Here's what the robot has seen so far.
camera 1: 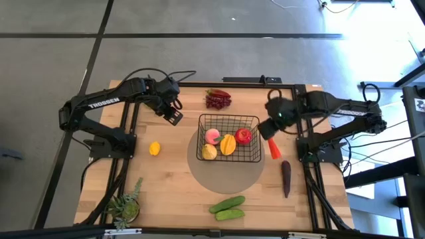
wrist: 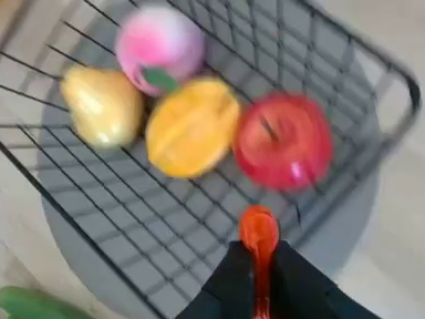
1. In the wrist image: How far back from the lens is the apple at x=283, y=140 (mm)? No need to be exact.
About 274 mm
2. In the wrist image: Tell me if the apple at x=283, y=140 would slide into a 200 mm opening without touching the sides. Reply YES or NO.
YES
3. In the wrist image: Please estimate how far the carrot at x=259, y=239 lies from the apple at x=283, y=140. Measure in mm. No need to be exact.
About 191 mm
